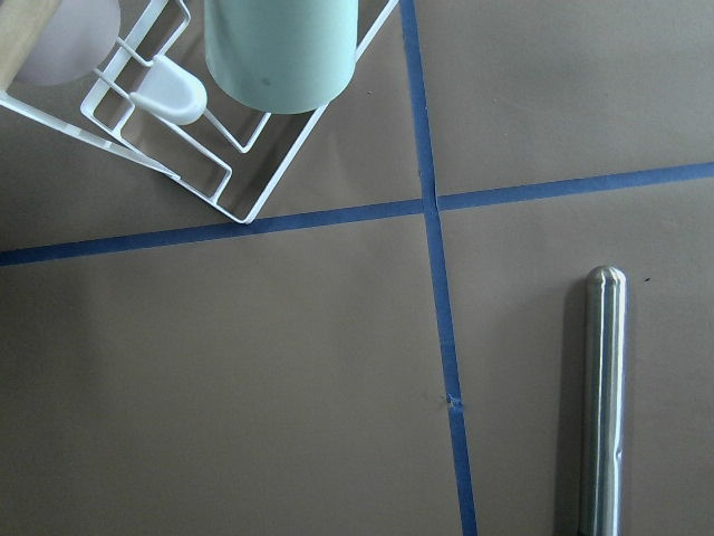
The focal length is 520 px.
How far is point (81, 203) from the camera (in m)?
0.35
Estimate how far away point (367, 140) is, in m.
0.34
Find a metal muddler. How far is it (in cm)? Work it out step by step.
Location: (600, 480)
Edge pixels: (585, 400), (623, 401)
Size in pixels = √((623 − 585)² + (401 − 400)²) = 38 px
True size ≈ 2.3 cm
Distance from the camera = focal length × true size ÷ size in pixels = 520 × 2.3 ÷ 38 = 31.5 cm
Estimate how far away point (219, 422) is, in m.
0.35
